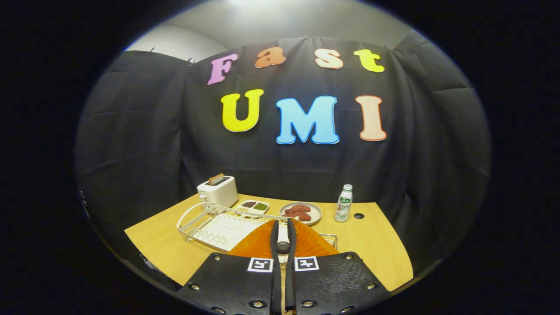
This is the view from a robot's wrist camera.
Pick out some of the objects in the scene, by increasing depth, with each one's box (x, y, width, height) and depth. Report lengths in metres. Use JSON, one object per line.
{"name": "white wire dish rack", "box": [176, 202, 162, 51], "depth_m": 0.501}
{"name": "white bottle", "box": [335, 184, 18, 38], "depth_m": 0.534}
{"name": "white plate", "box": [280, 202, 42, 23], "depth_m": 0.641}
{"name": "white toaster", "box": [197, 176, 41, 31], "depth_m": 0.662}
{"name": "blue letter M", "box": [276, 96, 64, 48], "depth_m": 0.719}
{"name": "yellow letter U", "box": [221, 89, 43, 43], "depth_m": 0.830}

